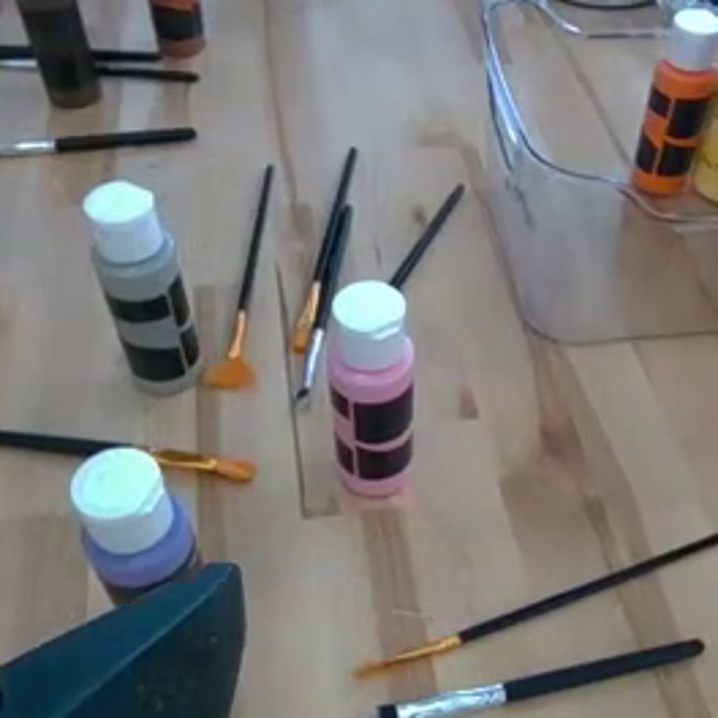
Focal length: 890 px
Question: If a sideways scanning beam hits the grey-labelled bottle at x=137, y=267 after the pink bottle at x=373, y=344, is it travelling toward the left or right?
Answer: Left

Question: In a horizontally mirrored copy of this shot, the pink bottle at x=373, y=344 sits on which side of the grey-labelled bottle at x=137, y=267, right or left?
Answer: Left

